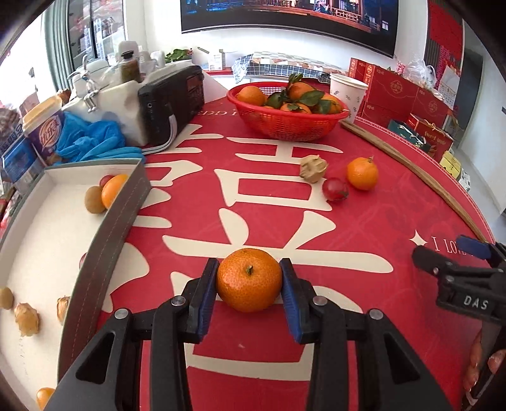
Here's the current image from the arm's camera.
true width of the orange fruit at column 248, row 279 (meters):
0.035
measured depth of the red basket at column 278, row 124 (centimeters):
20.2
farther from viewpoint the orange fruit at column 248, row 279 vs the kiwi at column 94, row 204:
kiwi
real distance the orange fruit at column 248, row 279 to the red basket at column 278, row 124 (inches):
7.0
